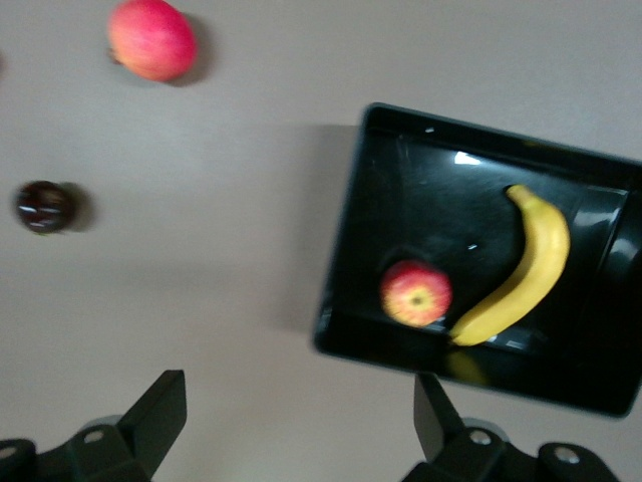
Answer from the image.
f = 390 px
Reading the image from its right edge, does the dark fruit at pixel [43, 205] come later than the pinkish apple?
yes
From the camera's view, is the claim 'the pinkish apple is not left of the dark fruit at pixel [43, 205]' mistaken?
no
If you push the banana sideways from its right side, as seen from the camera, does it move away from the gripper or toward the gripper?
toward the gripper
In a y-up frame laid over the photo, is the y component of the offset vector from the dark fruit at pixel [43, 205] toward the pinkish apple negative or positive?
positive
